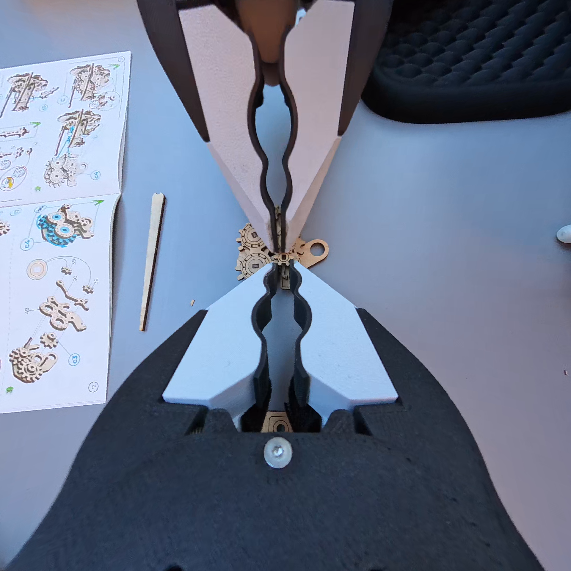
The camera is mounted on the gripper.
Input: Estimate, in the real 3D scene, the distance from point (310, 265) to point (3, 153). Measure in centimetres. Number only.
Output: 27.6
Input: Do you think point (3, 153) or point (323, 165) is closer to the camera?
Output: point (323, 165)
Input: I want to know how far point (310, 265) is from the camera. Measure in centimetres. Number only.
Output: 16.5
